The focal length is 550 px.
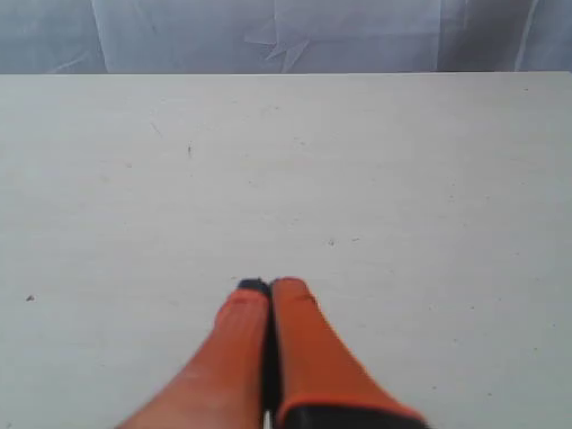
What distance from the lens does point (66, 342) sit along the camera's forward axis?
343mm

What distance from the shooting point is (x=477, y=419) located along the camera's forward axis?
30.7cm

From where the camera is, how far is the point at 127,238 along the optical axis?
1.373ft

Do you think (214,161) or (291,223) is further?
(214,161)

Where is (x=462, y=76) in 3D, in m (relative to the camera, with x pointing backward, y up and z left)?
(-0.661, 0.166, -0.211)

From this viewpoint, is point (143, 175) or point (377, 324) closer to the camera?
point (377, 324)

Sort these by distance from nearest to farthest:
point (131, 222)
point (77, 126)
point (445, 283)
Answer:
point (445, 283) < point (131, 222) < point (77, 126)

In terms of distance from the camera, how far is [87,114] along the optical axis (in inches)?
22.66

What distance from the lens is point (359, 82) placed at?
64.5 centimetres

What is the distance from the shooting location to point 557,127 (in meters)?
0.559

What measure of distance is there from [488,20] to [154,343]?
2.000ft

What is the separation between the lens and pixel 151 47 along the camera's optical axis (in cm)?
75.8

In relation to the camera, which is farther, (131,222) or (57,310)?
(131,222)

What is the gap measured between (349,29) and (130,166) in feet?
1.263

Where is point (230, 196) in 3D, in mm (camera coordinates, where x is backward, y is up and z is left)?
(-463, 15, 47)

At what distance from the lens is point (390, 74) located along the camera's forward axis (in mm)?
663

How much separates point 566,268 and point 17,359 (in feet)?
1.187

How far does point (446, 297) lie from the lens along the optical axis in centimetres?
37.5

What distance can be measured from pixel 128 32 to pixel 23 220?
1.320 feet

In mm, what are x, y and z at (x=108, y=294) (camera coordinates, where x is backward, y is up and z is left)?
(-374, -53, 118)

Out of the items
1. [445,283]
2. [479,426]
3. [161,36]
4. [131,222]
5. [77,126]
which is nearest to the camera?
[479,426]

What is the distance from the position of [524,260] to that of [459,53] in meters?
0.433

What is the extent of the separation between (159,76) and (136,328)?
0.391 metres
